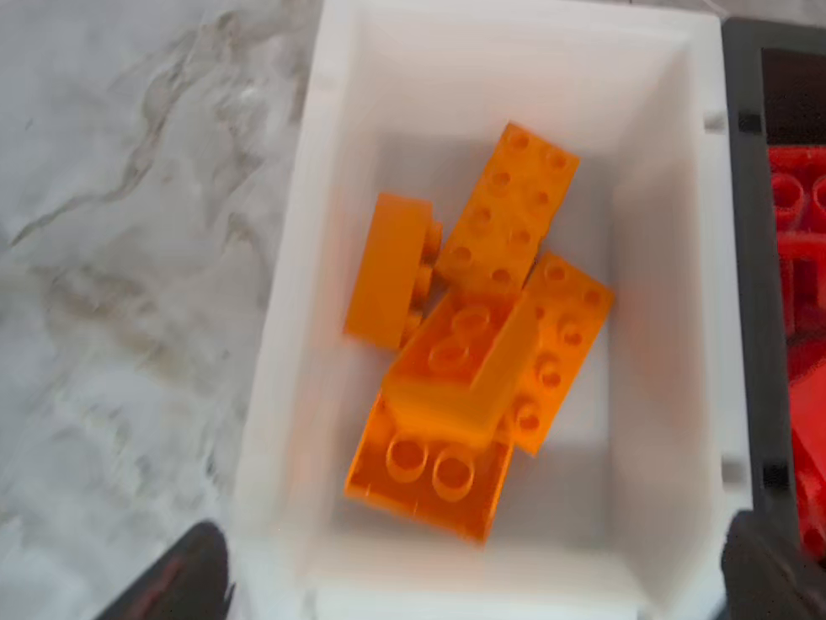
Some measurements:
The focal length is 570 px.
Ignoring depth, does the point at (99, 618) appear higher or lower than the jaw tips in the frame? lower
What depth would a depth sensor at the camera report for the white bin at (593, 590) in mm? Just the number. 162
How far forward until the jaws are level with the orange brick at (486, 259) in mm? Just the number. 118
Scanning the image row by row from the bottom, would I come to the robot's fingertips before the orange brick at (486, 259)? yes
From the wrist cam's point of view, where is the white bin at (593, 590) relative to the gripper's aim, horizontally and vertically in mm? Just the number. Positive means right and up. 36, -70
